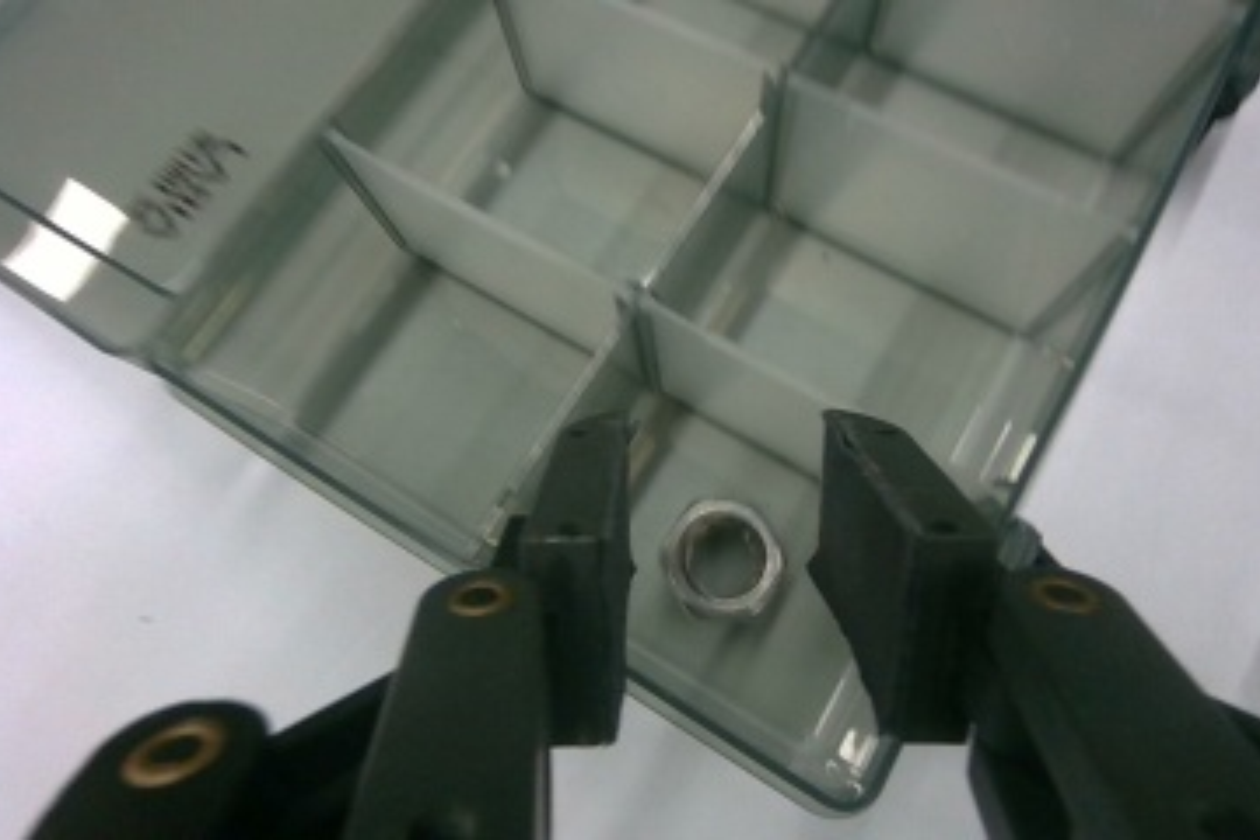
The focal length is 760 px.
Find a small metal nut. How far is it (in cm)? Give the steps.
Location: (715, 516)
Edges: (663, 560), (782, 560)
Apparent size = 782 - 663 = 119 px
Real size ~ 2.2 cm
Depth = focal length * real size / apparent size = 760 * 2.2 / 119 = 14.1 cm
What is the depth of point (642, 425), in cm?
15.6
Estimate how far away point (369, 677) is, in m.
0.147
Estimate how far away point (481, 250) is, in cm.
13.8
